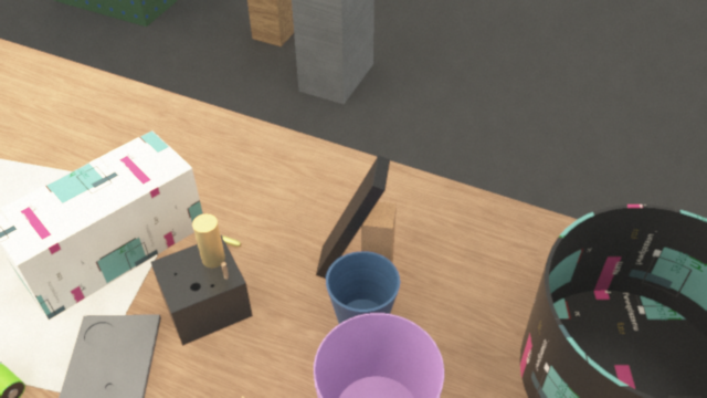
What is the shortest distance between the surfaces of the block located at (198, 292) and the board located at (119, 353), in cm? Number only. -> 1
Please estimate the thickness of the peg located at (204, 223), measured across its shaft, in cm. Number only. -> 3
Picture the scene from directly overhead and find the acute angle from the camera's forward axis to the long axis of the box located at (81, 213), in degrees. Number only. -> 48
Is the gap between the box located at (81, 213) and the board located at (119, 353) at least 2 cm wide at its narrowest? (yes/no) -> Yes
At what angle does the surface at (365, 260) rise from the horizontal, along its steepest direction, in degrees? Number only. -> 80
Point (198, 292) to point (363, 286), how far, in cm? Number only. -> 21
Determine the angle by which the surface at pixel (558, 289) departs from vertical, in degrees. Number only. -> 0
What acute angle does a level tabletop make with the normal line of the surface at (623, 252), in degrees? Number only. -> 0
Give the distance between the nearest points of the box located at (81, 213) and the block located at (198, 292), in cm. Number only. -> 6
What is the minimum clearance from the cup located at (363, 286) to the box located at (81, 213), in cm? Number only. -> 23
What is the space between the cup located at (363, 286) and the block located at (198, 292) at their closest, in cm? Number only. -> 10
